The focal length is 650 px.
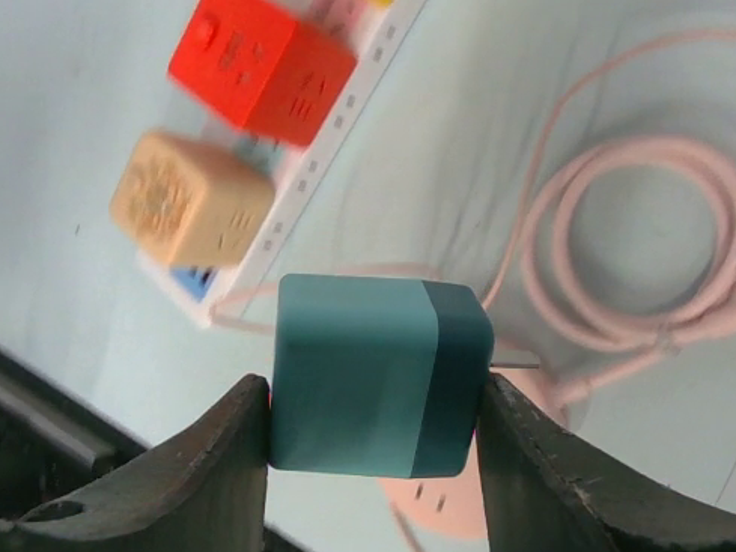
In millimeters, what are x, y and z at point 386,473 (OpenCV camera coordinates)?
(4, 41, 133)

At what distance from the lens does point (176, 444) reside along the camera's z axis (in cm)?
9.9

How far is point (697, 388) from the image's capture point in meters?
0.29

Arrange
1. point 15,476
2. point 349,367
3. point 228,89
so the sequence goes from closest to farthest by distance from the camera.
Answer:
point 349,367 → point 228,89 → point 15,476

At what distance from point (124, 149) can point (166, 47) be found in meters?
0.08

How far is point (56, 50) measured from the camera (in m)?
0.52

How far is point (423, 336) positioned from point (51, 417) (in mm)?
474

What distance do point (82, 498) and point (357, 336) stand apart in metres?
0.06

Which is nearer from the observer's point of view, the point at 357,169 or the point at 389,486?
the point at 389,486

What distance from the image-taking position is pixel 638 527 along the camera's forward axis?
6.0 centimetres

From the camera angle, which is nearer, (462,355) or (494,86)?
(462,355)

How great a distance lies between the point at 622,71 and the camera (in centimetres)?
31.1

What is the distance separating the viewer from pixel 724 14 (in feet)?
0.95

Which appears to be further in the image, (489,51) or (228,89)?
(489,51)

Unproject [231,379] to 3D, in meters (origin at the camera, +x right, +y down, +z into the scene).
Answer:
(-0.090, 0.068, 0.423)

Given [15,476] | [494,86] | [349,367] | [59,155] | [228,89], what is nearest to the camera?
[349,367]

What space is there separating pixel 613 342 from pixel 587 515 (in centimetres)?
24.7

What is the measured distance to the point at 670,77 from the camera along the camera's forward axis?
30.1cm

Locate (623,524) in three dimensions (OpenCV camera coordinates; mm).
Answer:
(26, 25, 63)

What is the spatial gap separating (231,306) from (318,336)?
0.29 m

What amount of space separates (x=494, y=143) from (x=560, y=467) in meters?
0.27

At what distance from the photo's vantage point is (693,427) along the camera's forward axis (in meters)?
0.29

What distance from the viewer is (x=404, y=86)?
368 mm
